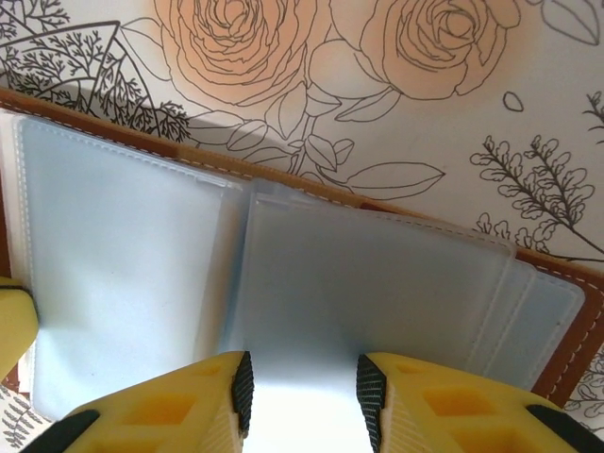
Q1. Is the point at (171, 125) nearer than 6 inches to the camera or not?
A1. yes

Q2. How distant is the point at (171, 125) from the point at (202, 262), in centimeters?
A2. 3.4 centimeters

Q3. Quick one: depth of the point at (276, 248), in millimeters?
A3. 87 millimeters

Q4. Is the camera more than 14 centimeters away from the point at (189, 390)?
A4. no

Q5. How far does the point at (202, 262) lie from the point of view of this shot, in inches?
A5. 3.6 inches

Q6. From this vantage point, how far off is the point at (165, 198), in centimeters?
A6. 8.8 centimeters

